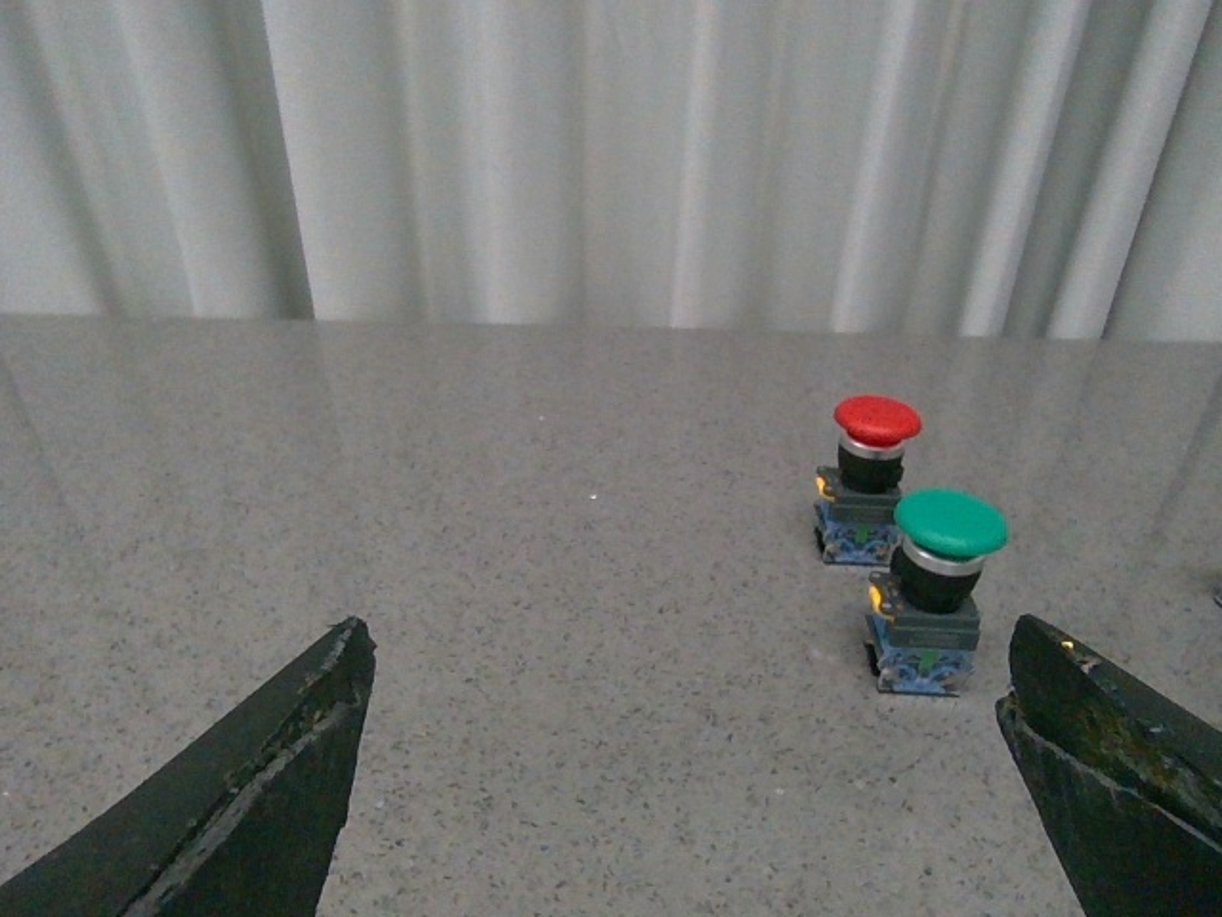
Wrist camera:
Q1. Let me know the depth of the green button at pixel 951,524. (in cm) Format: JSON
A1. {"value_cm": 26.4}

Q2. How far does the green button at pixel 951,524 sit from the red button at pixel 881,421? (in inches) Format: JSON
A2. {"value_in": 3.2}

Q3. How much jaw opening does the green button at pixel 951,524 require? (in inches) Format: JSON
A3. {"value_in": 1.4}

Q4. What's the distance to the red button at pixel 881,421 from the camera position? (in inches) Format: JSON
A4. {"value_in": 13.2}

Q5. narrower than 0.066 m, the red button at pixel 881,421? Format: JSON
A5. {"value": true}

